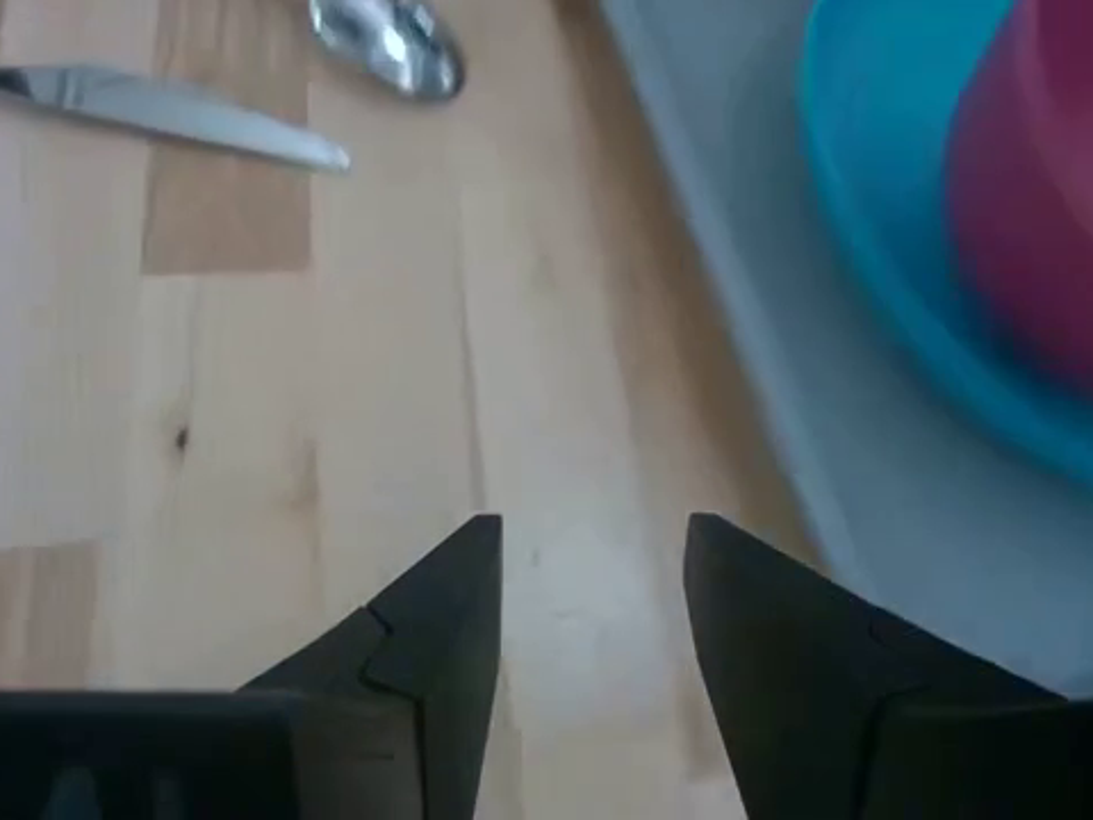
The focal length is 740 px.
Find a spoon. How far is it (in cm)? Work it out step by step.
Pixel: (388, 35)
Edges: (331, 51), (458, 51)
Apparent size = 458 - 331 = 127 px
Physical size: about 4.1 cm
Depth = focal length * physical size / apparent size = 740 * 4.1 / 127 = 23.9 cm
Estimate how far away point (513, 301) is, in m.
0.220
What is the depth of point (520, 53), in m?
0.256
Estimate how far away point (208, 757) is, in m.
0.036
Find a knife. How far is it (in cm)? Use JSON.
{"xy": [89, 92], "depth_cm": 21.8}
